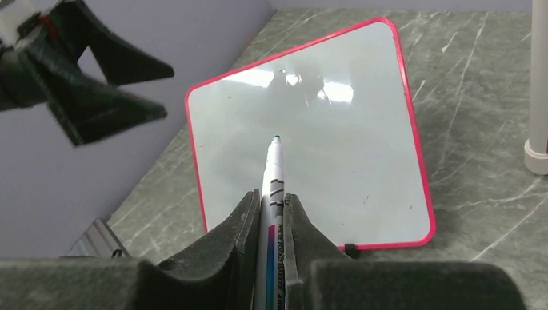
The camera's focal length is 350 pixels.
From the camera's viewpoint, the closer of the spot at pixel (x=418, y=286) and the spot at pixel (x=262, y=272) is the spot at pixel (x=418, y=286).
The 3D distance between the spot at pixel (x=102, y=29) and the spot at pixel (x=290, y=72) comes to 23.2 centimeters.
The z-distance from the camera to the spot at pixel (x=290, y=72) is 48.0 centimeters.
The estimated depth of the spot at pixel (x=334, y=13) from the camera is 79.5 centimeters.
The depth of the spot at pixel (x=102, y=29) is 38.0 centimeters.
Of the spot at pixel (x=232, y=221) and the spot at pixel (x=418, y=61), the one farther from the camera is the spot at pixel (x=418, y=61).
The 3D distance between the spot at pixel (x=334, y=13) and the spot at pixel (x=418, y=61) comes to 28.5 centimeters.
